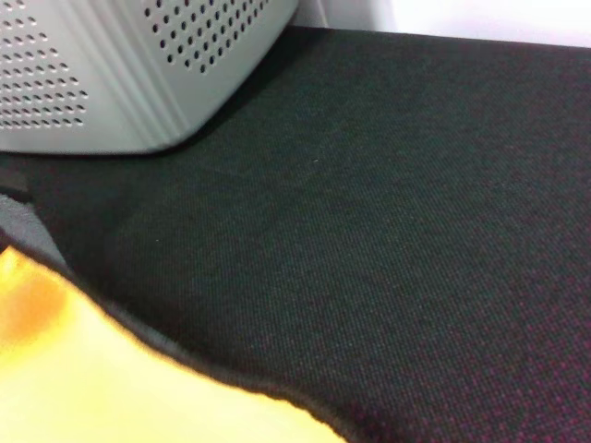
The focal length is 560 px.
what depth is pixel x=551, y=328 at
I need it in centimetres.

About 21.9 centimetres.

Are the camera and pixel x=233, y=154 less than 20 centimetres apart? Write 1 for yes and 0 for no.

0

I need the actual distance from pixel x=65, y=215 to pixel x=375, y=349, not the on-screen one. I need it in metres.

About 0.237 metres.

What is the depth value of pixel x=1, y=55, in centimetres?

About 36.2 centimetres.

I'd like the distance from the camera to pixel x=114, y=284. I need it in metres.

About 0.305 metres.

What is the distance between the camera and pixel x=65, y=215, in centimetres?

About 36.9 centimetres.

